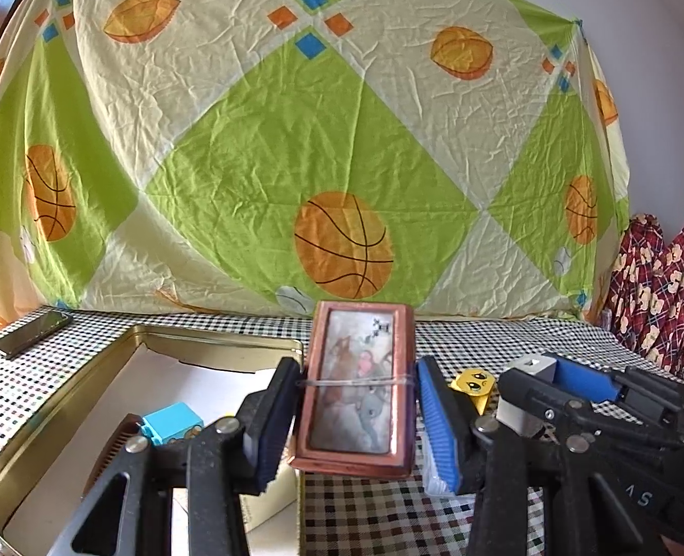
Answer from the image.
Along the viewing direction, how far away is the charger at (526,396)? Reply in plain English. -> From the lens, the charger at (526,396) is about 0.129 meters away.
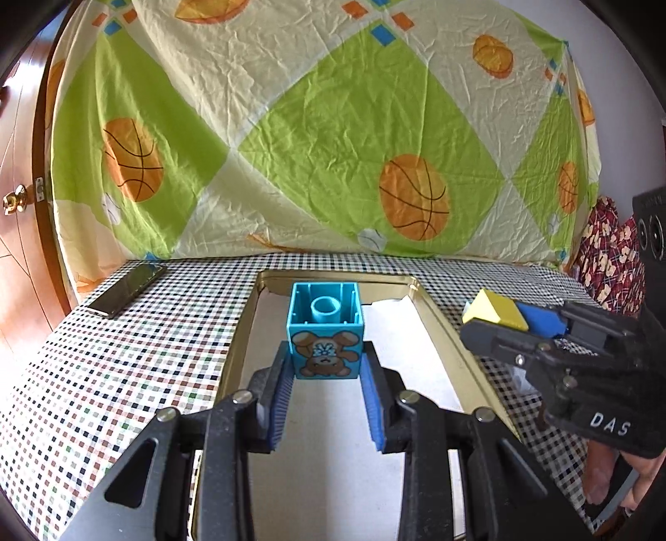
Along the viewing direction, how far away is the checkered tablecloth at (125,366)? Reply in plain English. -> From the lens, the checkered tablecloth at (125,366) is about 0.197 meters away.
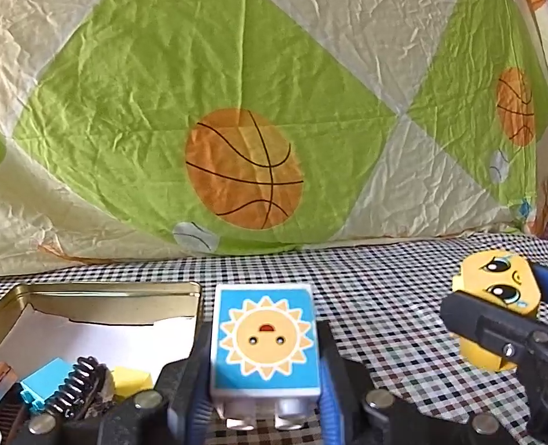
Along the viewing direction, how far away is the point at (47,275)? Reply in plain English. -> From the lens, the point at (47,275) is about 0.423 meters away.
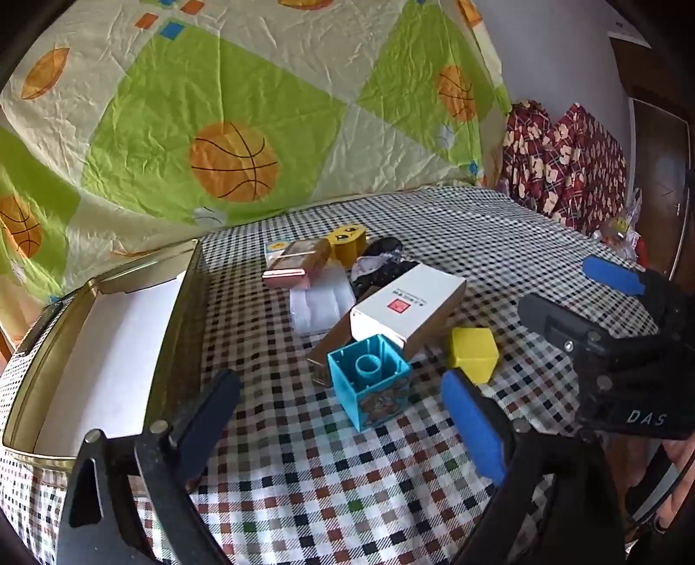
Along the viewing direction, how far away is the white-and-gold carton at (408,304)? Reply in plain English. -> From the lens, the white-and-gold carton at (408,304) is about 0.185 meters away.
